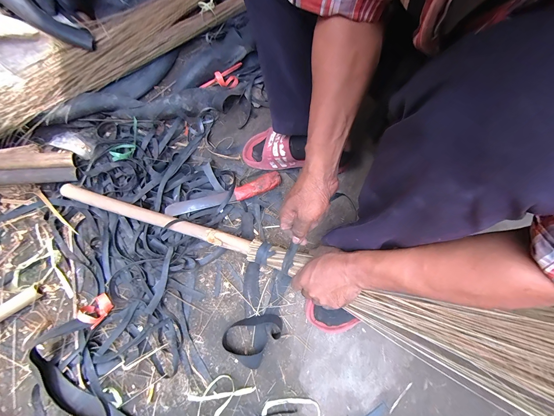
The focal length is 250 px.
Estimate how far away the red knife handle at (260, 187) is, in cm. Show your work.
Edges: (235, 197), (280, 176)
True span ≈ 12.5 cm
Span in the image = √((280 - 235)² + (197 - 176)²) = 50 px
Depth = focal length · true span / span in the image = 250 · 12.5 / 50 = 62.5 cm
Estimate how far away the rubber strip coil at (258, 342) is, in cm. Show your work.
Edges: (278, 315), (243, 365)
True span ≈ 12.4 cm
Span in the image = √((278 - 243)² + (365 - 315)²) = 61 px
Depth = focal length · true span / span in the image = 250 · 12.4 / 61 = 50.8 cm
